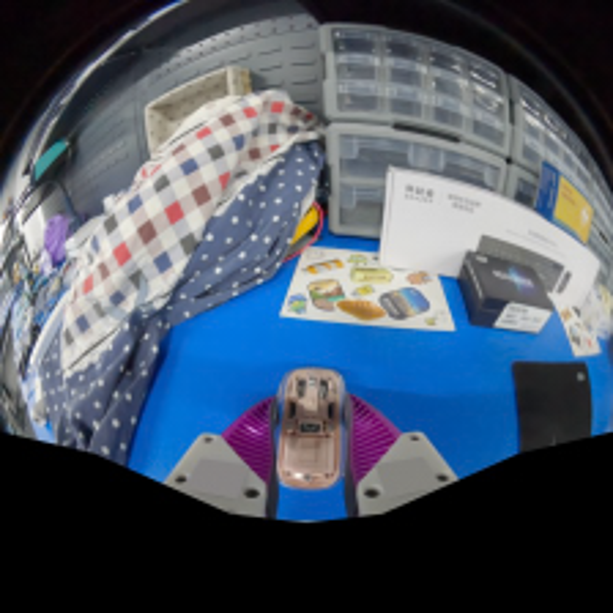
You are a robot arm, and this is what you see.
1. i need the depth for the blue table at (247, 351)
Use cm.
Approx. 25.0 centimetres
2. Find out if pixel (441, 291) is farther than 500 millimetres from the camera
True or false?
False
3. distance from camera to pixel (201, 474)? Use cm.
Approx. 6.7 centimetres
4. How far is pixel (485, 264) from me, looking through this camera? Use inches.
Approx. 9.8 inches
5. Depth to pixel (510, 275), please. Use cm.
Approx. 23.4 centimetres
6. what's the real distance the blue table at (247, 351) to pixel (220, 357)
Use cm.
Approx. 3.2 centimetres
